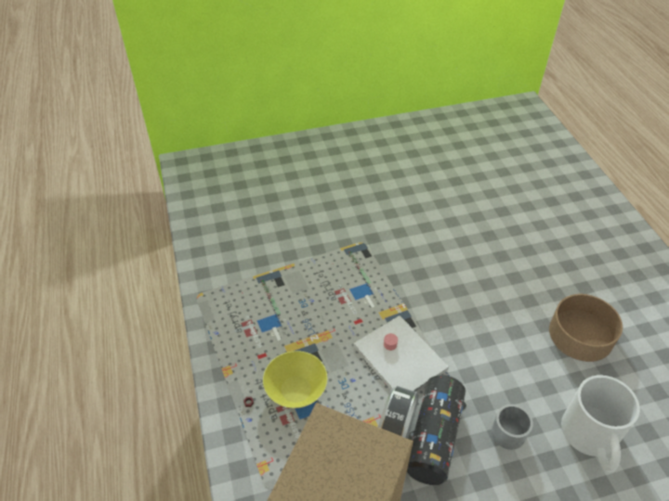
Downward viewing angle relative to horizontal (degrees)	48°
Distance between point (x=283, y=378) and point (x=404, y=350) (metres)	0.178 m
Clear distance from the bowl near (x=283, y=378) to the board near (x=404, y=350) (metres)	0.069 m
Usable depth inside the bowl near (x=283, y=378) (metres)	0.029 m
